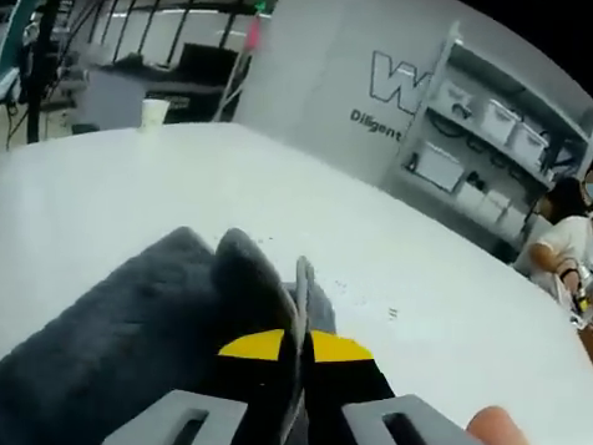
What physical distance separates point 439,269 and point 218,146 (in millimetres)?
619

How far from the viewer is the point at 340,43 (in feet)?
6.78

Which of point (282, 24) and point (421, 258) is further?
point (282, 24)

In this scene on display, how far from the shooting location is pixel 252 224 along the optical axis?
0.40 meters

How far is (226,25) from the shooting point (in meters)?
2.73

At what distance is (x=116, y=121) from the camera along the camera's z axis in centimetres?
171.8

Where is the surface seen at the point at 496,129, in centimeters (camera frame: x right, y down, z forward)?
(142.5, -63.8, 138.1)

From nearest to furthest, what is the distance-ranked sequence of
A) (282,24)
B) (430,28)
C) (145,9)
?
(430,28) < (282,24) < (145,9)

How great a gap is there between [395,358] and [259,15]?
11.905 feet

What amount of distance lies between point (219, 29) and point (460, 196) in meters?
3.54

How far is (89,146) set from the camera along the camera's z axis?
396mm

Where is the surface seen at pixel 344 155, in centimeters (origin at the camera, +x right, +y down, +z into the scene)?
(47.1, -65.2, 248.4)

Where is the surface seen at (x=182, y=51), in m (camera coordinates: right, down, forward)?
(-1.498, -2.247, 2.704)

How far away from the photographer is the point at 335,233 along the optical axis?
1.545 feet

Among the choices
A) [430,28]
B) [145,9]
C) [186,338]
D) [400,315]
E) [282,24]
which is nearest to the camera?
[186,338]

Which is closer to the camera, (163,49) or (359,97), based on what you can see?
(359,97)

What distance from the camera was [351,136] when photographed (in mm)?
2402

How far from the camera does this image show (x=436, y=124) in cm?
206.6

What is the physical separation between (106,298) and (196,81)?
245.9 centimetres

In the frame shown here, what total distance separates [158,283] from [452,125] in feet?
8.44

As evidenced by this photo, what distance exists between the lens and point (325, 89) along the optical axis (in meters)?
2.30

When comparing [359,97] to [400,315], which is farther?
[359,97]

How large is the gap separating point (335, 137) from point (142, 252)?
2.43 metres
